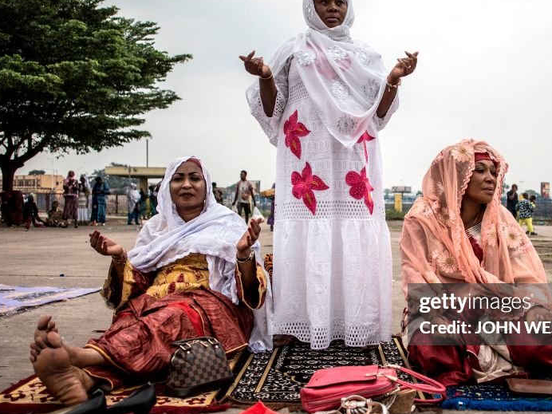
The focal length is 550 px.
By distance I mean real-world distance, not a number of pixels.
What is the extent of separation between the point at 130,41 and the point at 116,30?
13.7 ft

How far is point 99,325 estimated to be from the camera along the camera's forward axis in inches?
167

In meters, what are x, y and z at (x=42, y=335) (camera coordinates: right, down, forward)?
(-0.90, 0.50, 2.23)

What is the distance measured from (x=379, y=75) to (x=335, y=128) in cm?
49

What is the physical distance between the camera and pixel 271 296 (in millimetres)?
3565

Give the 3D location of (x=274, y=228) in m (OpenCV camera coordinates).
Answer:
(0.00, 0.15, 3.82)

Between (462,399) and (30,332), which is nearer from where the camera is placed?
(462,399)

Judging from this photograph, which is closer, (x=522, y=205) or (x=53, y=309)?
(x=53, y=309)

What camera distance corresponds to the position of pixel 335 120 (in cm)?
356

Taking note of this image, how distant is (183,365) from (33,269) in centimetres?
587

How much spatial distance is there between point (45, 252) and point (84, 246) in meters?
1.52

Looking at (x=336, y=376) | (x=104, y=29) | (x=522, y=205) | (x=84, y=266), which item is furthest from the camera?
(x=104, y=29)

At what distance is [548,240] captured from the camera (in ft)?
46.4

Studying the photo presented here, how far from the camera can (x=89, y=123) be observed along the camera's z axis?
2095 centimetres

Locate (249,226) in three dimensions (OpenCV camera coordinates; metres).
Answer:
(-0.14, 0.10, 2.99)

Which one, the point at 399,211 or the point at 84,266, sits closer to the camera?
the point at 84,266

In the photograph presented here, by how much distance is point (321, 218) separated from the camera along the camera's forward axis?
3553mm

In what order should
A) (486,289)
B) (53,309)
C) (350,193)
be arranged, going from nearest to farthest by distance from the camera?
(486,289)
(350,193)
(53,309)

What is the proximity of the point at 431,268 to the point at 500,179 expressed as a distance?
2.35ft

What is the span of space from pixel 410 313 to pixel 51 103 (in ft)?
63.0

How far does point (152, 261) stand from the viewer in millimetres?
3450

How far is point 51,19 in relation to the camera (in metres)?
19.6

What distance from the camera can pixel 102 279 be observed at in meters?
6.87
